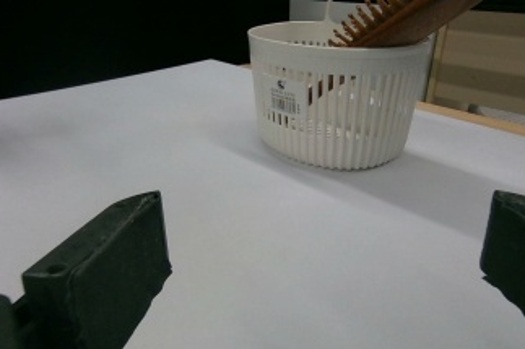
Input: How far does the basket at (335,93) extend at its longest? (Unit: cm) Reply in plain English.
Output: The real-world length of the basket at (335,93) comes to approximately 13.6 cm.
